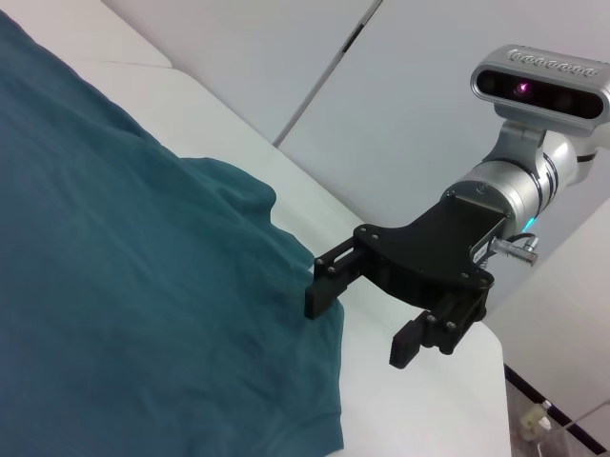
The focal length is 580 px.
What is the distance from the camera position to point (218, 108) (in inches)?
31.74

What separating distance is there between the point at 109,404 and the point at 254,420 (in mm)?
92

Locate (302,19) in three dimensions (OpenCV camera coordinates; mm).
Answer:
(6, -283, 775)

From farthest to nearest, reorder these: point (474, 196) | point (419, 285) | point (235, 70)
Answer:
point (235, 70), point (474, 196), point (419, 285)

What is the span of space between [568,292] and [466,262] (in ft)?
4.823

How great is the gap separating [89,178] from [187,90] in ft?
1.205

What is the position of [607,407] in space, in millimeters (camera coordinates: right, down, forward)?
(900, 512, 1705)

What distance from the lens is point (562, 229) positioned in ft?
2.471

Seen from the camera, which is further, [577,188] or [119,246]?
[577,188]

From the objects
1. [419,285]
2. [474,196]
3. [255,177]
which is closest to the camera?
[419,285]

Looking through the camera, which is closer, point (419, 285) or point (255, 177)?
point (419, 285)

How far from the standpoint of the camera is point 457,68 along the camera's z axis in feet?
2.414

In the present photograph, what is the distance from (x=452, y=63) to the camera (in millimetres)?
737

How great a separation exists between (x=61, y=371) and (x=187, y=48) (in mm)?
638

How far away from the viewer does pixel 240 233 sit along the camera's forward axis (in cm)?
51.2

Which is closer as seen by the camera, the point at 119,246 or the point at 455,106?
the point at 119,246

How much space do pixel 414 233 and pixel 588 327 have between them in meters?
1.516

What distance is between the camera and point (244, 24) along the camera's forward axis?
800mm

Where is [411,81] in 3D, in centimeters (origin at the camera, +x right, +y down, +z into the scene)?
(14.6, -19.7, 75.7)

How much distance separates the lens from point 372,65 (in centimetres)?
76.6

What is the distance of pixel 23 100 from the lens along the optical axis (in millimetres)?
473

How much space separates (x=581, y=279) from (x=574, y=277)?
0.063ft

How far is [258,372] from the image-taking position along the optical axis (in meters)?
0.388
